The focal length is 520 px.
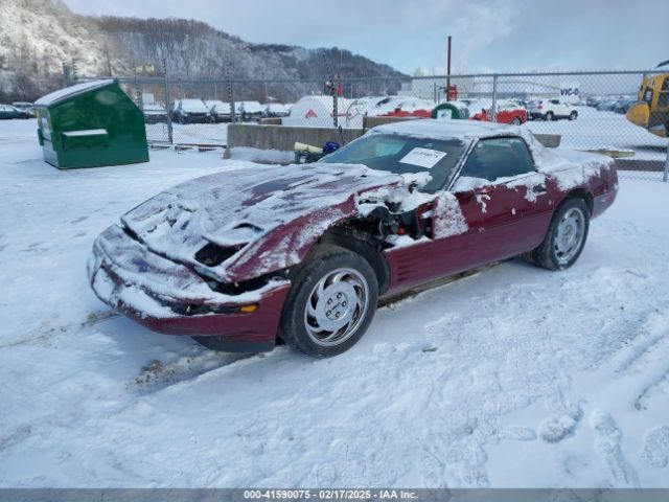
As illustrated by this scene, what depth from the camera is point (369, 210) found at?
125 inches

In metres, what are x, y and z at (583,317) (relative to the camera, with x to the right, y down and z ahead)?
(1.78, 0.47, 3.70)

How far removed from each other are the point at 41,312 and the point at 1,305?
1.14 ft

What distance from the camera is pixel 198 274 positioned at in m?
2.75

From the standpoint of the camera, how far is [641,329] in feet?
11.5

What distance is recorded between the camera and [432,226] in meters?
3.50

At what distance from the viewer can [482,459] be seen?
2303mm

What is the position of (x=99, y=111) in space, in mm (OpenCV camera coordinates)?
(-4303, -2559, 9531)

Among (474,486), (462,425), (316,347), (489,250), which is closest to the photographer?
(474,486)

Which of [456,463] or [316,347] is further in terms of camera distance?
[316,347]

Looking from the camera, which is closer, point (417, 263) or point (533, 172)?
point (417, 263)

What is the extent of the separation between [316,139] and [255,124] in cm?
161

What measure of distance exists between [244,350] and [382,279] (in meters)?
1.04

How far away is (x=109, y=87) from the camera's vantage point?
9516mm

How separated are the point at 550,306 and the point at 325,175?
1.94m

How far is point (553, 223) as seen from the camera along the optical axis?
4.47m

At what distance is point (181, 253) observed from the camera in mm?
2885

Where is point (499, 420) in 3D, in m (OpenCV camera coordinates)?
(0.81, 0.84, 2.57)

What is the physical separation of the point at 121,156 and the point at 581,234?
8.52 m

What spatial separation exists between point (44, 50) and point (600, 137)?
7292cm

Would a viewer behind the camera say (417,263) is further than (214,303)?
Yes

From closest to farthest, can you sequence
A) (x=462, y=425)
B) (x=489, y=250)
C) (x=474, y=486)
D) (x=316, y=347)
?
(x=474, y=486) < (x=462, y=425) < (x=316, y=347) < (x=489, y=250)

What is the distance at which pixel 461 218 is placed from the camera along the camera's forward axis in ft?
12.0
